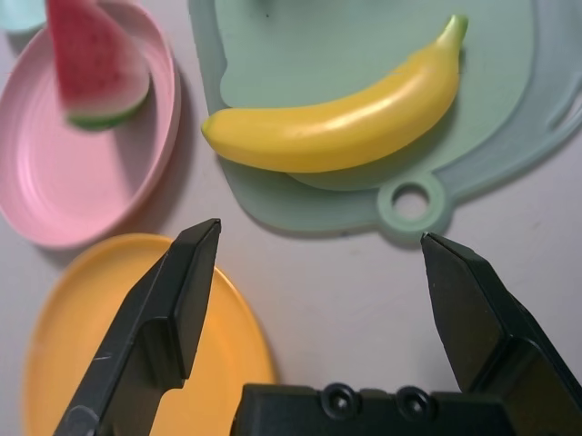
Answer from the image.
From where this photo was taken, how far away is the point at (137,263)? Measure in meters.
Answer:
0.248 meters.
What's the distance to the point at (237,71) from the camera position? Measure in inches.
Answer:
9.7 inches.
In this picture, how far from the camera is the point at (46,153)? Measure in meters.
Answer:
0.305 meters.
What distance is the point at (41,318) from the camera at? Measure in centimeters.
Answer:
25.6 centimeters.
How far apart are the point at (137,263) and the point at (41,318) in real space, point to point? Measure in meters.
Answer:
0.084 meters.
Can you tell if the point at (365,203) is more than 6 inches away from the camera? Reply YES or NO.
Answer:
YES.
